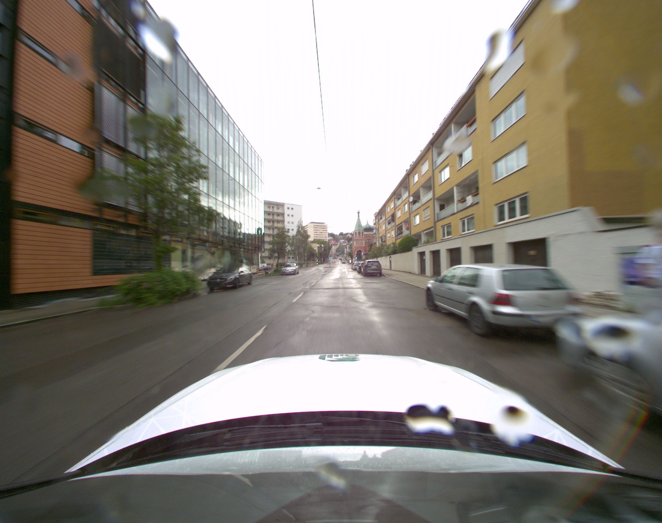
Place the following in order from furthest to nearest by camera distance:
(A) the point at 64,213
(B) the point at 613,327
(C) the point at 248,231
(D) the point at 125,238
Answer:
(C) the point at 248,231 → (D) the point at 125,238 → (A) the point at 64,213 → (B) the point at 613,327

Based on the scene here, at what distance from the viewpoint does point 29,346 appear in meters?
5.24

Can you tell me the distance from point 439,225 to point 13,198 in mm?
28201

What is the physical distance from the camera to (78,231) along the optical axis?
10971 mm

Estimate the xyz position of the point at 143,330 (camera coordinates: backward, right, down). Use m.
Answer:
(-6.20, -4.80, 1.74)

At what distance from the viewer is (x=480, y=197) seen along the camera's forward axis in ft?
59.6

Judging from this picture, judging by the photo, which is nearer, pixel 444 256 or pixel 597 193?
pixel 597 193

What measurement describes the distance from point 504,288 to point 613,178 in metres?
12.1

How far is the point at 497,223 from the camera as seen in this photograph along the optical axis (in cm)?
1644

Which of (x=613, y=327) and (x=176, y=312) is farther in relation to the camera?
(x=176, y=312)

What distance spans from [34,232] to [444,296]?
48.3ft

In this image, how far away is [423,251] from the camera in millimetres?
22451

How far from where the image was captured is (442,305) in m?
6.64

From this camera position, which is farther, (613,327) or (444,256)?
(444,256)

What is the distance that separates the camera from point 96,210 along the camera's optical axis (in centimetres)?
1175

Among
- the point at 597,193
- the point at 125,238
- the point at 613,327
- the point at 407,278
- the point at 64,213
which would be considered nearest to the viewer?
the point at 613,327

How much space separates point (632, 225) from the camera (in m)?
7.62

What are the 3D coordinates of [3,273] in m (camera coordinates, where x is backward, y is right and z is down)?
(-8.71, -11.68, 0.47)

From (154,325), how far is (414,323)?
694 cm

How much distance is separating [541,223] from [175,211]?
51.5ft

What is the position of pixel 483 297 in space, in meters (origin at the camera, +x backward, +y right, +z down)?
(-4.90, 2.93, 0.73)

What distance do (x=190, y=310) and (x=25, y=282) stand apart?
20.8ft

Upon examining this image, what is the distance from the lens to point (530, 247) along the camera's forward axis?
9997 millimetres
